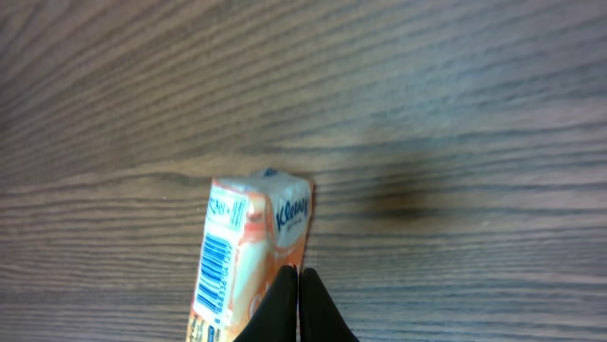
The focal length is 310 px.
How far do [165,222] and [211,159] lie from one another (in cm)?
4.8

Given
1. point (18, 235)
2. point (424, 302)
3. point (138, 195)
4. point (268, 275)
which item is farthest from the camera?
point (18, 235)

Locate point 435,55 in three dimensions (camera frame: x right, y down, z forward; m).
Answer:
(0.058, -0.049, 0.132)

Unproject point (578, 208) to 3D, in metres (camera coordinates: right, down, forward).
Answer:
(0.107, 0.015, 0.118)

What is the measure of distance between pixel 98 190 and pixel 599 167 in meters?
0.252

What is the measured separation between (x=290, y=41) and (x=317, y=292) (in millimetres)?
122

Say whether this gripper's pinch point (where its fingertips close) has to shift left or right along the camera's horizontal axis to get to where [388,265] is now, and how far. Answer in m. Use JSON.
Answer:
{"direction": "right", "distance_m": 0.040}

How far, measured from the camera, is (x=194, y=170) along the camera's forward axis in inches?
6.66

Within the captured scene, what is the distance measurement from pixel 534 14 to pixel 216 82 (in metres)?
0.146

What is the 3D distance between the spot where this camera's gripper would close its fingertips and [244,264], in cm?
2.1

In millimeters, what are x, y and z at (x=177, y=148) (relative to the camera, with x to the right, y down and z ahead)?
(-69, -12, 172)

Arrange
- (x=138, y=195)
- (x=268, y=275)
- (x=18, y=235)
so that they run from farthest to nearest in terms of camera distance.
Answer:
1. (x=18, y=235)
2. (x=138, y=195)
3. (x=268, y=275)

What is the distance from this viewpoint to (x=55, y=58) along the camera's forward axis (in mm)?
201

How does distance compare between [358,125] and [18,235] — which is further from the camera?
[18,235]

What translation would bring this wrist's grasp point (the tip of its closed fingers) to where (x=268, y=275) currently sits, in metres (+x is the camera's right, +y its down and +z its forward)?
(-0.011, 0.003, 0.016)

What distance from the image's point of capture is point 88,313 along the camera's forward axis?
7.65 inches

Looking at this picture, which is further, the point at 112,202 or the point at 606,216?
the point at 112,202

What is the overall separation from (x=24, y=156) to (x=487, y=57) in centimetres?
28.4

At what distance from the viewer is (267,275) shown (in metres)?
0.110

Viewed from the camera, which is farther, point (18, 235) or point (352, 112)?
point (18, 235)

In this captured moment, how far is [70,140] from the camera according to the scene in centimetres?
19.7

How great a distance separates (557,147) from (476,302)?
0.231 ft

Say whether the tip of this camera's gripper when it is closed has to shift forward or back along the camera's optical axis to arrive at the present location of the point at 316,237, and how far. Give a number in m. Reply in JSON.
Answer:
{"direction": "forward", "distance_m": 0.054}

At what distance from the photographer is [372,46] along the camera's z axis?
0.460 ft

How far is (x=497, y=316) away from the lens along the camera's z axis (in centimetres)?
12.6

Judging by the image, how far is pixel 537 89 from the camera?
12.1 cm

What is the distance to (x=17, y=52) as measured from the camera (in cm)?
21.2
